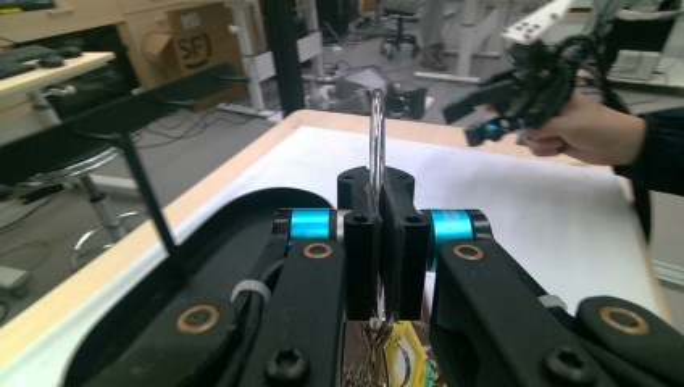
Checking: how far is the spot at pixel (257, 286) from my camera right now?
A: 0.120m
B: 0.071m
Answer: B
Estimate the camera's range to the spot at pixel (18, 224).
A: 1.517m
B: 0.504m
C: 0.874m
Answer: A
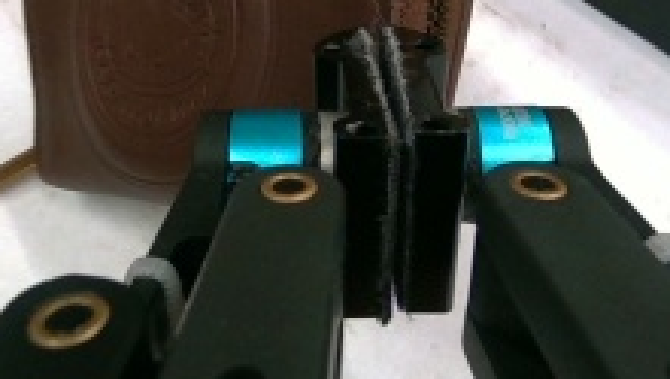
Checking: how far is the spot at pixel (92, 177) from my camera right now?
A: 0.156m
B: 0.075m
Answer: A
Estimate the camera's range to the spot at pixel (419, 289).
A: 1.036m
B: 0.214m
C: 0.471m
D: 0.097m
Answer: D
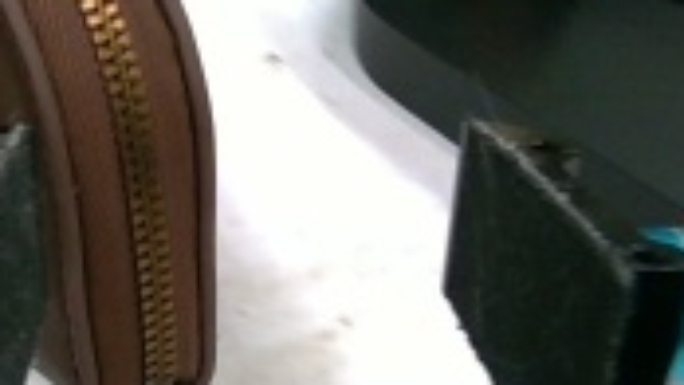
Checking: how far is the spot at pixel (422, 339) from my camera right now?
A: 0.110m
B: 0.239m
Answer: B
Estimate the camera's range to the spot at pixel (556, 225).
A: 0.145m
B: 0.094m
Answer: B
